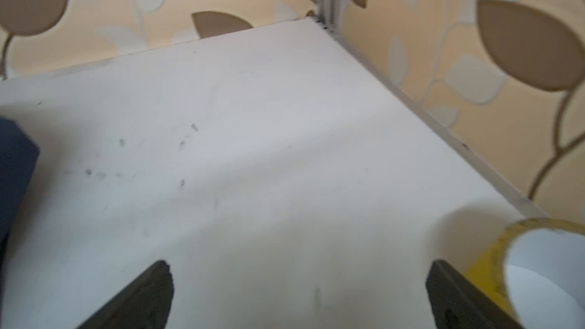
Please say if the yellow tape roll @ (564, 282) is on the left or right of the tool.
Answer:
right
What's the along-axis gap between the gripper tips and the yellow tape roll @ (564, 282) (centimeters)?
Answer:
around 4.4 cm
